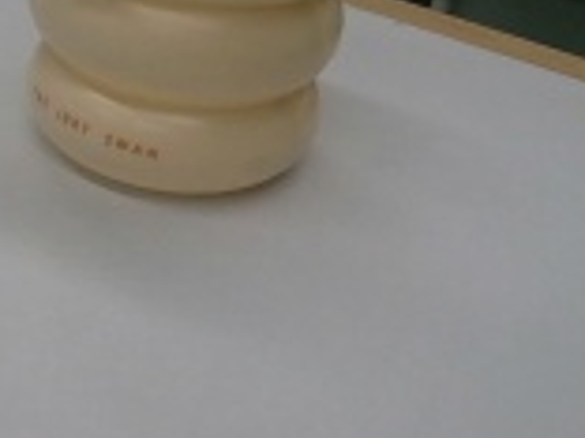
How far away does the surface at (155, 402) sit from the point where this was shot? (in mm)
197 mm.
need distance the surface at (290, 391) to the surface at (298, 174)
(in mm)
110 mm.
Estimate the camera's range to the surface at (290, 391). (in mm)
211 mm.
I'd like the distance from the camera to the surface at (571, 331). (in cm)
25.6 cm.
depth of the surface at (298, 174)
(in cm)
30.2 cm.
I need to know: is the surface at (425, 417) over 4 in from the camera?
Yes.
